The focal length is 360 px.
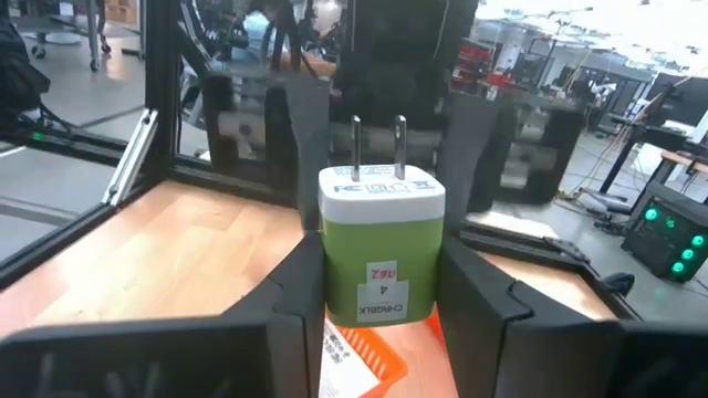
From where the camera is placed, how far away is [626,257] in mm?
3025

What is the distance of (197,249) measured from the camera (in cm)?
43.7

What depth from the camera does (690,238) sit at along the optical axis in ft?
8.737

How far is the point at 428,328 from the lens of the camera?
40.6 cm

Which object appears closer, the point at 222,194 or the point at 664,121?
the point at 222,194

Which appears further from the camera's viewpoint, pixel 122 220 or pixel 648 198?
pixel 648 198

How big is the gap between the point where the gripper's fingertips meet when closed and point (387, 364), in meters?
0.211

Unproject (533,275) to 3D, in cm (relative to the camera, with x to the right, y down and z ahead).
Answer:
(29.3, 12.7, 57.8)

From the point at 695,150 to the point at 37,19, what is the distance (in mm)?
6231

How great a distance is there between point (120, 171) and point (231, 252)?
0.668ft

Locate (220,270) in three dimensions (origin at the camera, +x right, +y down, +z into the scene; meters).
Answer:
(-0.151, 0.084, 0.411)

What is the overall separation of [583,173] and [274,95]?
4.788 meters

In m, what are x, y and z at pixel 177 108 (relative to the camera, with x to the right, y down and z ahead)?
(-0.266, -0.134, 0.543)

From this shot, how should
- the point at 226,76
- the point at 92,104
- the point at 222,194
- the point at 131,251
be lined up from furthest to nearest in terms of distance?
the point at 92,104, the point at 222,194, the point at 131,251, the point at 226,76

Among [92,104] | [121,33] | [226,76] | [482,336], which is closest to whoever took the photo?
[482,336]

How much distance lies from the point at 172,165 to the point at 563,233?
3419 millimetres

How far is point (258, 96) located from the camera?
0.592 ft

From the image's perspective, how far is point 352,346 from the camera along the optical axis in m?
0.309

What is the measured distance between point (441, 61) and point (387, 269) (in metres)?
0.132

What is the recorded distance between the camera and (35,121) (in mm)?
570

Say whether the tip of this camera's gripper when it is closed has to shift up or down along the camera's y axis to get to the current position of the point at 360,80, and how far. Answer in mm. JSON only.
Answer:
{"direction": "up", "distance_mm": 77}

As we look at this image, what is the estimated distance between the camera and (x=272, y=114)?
18.2cm

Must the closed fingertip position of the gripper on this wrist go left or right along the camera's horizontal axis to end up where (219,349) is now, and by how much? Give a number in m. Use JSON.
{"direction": "left", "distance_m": 0.023}

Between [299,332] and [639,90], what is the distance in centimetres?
498.7

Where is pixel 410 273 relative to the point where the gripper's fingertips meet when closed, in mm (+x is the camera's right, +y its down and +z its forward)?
(4, 1, -17)

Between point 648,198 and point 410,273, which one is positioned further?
point 648,198

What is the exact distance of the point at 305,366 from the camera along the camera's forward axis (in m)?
0.069
